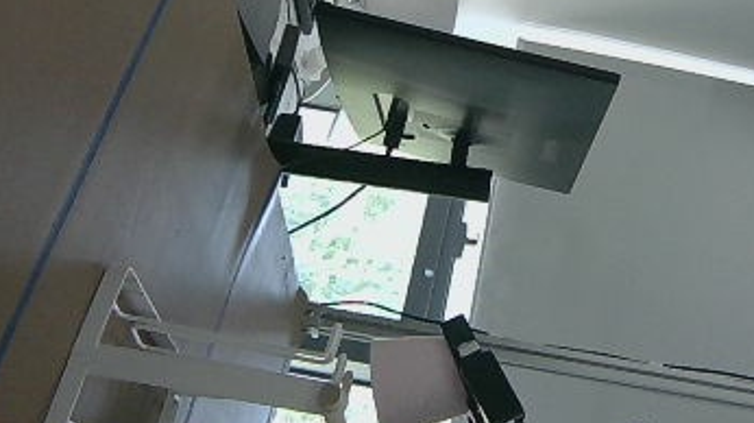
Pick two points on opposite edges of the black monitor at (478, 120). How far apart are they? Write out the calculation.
True size ≈ 31.1 cm
Endpoints: (334, 86), (588, 147)
Apparent size = √((588 − 334)² + (147 − 86)²) = 261 px
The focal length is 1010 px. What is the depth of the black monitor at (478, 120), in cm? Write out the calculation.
Distance from the camera = focal length × true size / apparent size = 1010 × 31.1 / 261 = 120.3 cm
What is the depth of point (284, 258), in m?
1.207
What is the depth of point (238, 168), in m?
0.956
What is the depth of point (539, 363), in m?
1.353
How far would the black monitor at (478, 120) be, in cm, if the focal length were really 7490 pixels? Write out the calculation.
Distance from the camera = focal length × true size / apparent size = 7490 × 31.1 / 261 = 892.5 cm
